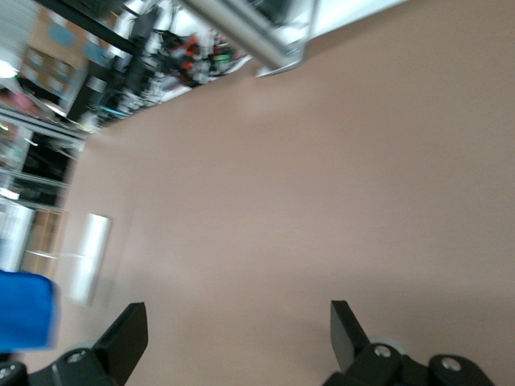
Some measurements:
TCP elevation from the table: 181mm
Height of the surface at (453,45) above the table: 0mm
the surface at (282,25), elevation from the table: 20mm
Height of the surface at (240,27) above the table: 100mm
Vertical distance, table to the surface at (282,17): 24mm
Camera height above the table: 296mm
